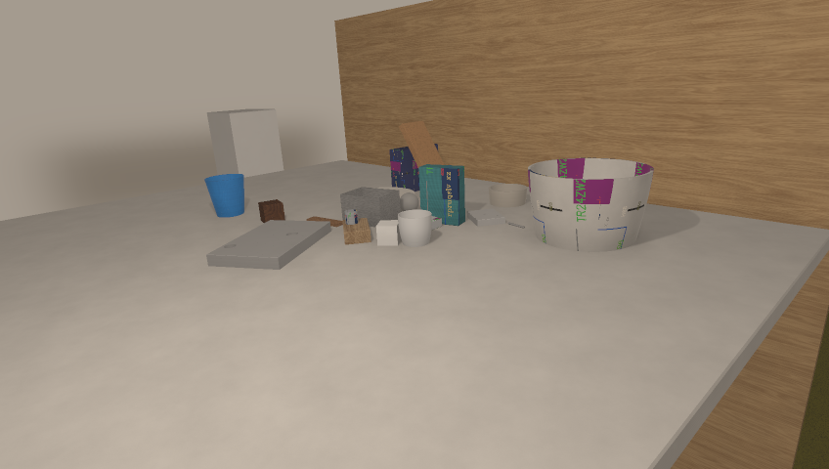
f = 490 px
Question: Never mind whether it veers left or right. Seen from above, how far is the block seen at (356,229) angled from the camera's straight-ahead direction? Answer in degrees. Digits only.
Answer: 8

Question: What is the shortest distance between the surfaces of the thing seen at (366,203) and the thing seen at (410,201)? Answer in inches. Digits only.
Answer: 1.0

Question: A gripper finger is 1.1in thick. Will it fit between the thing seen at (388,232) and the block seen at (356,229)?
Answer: No

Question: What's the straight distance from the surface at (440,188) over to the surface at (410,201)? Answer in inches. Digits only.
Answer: 4.3

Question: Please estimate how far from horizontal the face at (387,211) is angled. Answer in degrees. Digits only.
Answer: 90

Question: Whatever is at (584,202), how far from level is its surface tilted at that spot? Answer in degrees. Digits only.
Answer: 83

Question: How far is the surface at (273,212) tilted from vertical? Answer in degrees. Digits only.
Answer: 0

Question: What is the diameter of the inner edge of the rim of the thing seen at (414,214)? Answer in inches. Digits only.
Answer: 2.2

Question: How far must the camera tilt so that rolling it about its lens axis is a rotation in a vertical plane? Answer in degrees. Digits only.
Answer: 18

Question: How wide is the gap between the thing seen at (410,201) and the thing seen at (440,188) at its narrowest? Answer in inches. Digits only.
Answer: 1.7

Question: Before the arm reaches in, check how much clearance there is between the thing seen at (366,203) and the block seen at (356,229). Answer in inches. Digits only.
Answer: 0.6

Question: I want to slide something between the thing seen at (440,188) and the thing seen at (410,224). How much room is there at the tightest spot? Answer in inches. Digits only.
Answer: 3.4

